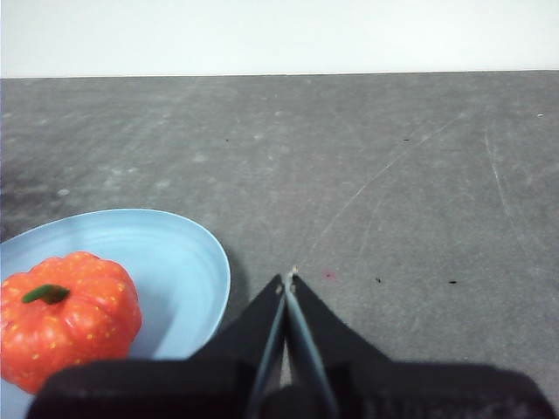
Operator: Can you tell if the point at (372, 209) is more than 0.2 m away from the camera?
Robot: yes
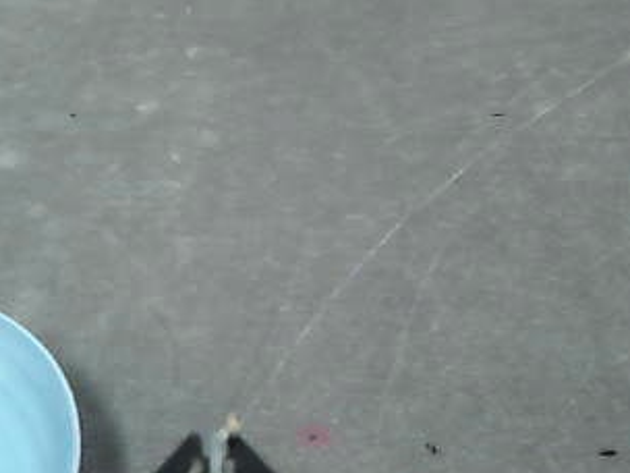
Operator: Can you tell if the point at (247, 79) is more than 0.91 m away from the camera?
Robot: no
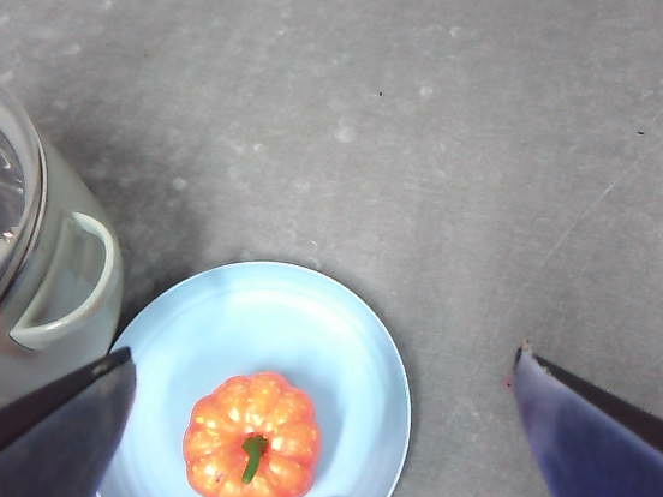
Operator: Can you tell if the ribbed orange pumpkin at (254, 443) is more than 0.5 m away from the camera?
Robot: no
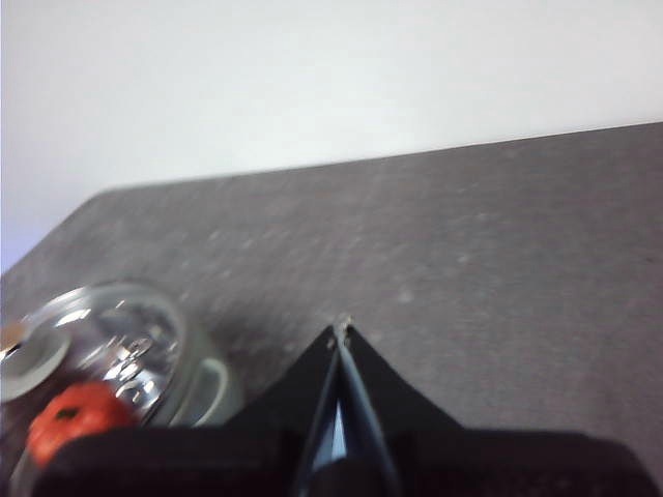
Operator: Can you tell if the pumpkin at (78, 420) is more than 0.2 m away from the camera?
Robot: yes
